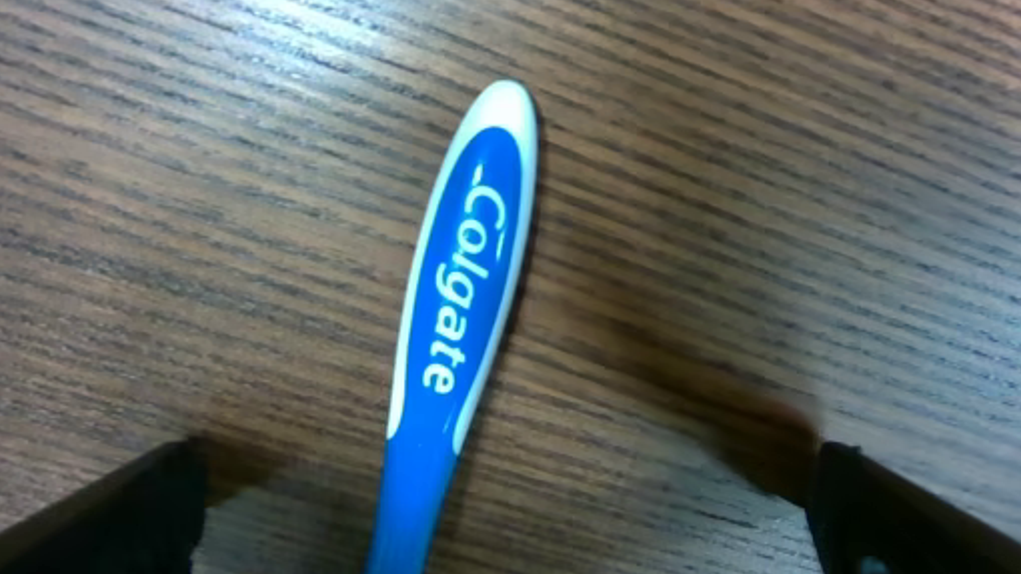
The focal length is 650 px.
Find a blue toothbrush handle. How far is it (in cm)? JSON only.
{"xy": [471, 251], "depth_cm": 8.0}
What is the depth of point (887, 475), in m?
0.080
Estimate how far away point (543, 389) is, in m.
0.095
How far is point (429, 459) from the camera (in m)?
0.088
